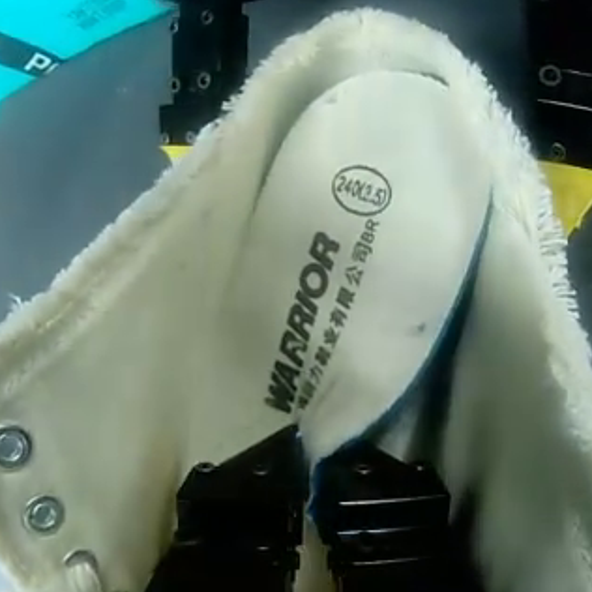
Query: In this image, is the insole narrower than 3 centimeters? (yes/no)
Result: No.
